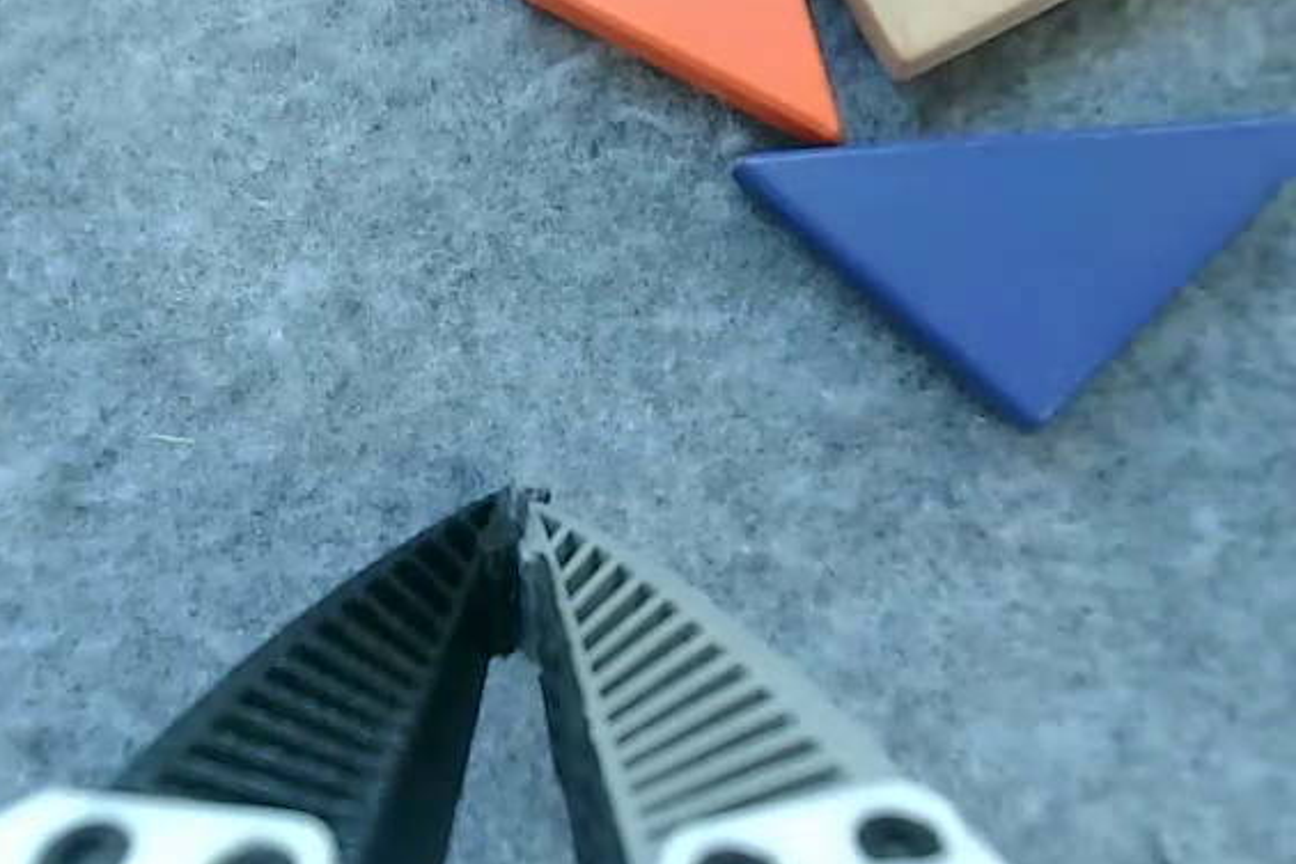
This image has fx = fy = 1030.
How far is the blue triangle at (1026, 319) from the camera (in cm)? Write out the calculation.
Real size ≈ 3.4 cm
Edge pixels: (1014, 133), (1033, 426)
Size in the image = √((1033 - 1014)² + (426 - 133)²) = 294 px
Depth = focal length × real size / size in the image = 1030 × 3.4 / 294 = 11.9 cm
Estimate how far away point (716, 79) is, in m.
0.13
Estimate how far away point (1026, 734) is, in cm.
12.4
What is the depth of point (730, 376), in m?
0.13
